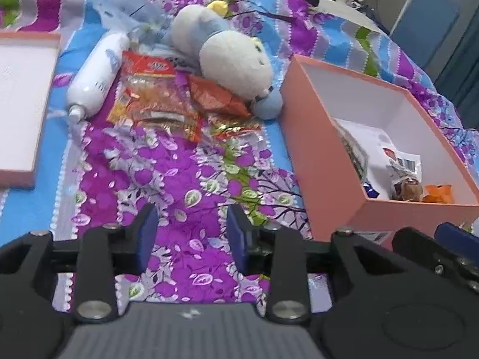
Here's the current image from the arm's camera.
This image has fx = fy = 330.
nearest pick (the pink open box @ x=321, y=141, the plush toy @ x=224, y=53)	pink open box
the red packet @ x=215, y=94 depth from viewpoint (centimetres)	54
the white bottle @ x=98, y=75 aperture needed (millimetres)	57
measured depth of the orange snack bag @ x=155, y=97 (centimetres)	53
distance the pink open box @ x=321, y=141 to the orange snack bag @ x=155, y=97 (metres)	0.27
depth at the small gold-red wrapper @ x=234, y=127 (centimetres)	54
